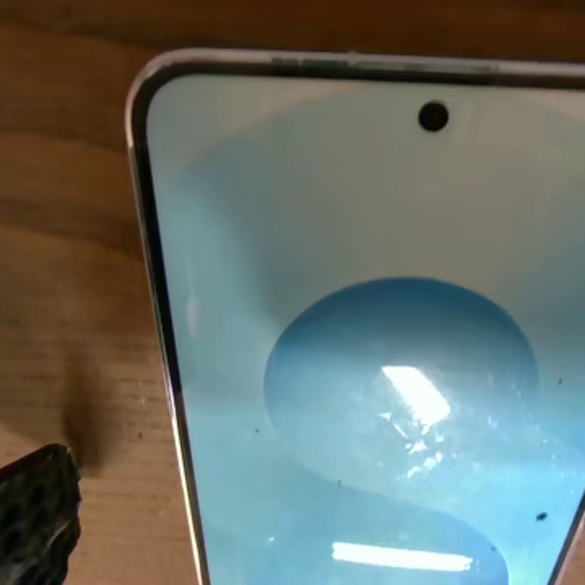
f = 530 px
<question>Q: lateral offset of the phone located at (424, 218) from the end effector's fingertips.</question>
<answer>right 1.2 centimetres</answer>
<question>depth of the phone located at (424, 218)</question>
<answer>roughly 6.5 centimetres</answer>
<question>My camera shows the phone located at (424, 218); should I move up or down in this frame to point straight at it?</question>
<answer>up</answer>
